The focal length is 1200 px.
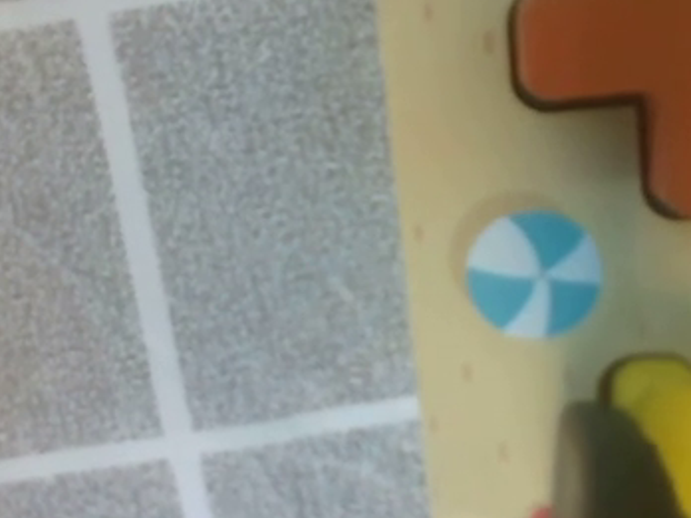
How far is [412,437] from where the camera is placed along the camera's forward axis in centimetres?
13.1

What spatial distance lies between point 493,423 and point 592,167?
0.03 meters

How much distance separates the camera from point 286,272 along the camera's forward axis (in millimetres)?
127

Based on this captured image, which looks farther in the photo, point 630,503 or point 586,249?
point 586,249

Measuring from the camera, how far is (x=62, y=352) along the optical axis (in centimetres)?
12.9

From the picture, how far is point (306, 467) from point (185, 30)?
0.05 m

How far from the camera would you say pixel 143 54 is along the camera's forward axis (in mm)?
123

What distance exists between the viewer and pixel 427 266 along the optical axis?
11.6 cm

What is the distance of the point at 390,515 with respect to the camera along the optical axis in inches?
5.22

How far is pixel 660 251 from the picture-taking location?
11.2 cm

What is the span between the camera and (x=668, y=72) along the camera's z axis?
0.11 meters

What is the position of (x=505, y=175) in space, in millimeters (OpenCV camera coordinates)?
(15, -8, 113)

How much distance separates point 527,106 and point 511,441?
3.4 cm

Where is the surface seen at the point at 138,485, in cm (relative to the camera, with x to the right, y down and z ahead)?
(-2.3, 2.5, 13.3)

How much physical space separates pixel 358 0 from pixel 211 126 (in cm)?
2.0

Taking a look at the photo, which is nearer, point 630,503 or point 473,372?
point 630,503

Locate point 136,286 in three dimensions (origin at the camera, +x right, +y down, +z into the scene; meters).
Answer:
(-0.022, 0.003, 0.128)

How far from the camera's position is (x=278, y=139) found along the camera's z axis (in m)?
0.12
